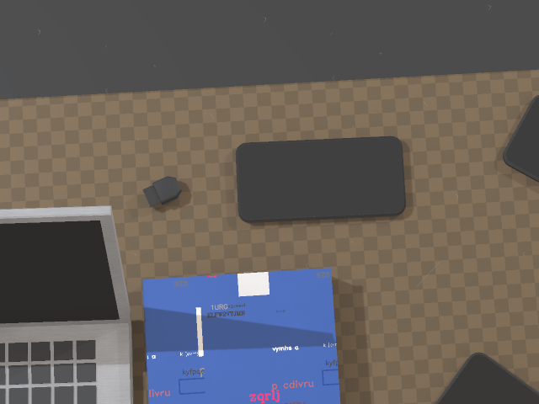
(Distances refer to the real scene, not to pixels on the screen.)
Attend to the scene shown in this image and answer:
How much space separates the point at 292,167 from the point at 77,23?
0.958 m

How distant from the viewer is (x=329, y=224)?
1519 millimetres

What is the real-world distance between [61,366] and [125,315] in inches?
2.73

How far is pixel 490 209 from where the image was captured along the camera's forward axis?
152.2 cm

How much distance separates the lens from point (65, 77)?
7.862ft

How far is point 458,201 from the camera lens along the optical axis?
4.998ft

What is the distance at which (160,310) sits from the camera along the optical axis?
1478mm

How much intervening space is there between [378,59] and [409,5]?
0.287 feet

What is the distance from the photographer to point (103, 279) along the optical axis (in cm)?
141.3

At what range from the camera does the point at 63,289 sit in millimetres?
1428

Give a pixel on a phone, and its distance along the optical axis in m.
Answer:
(320,179), 1.518 m

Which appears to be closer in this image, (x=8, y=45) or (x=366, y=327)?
(x=366, y=327)

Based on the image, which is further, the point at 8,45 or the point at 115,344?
the point at 8,45

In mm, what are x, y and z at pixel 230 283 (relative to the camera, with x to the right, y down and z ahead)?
(-33, 68, 1482)

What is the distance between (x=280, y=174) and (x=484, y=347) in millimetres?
228

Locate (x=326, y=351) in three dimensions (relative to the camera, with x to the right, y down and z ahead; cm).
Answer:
(4.7, 12.4, 147.2)

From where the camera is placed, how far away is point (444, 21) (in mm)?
2413
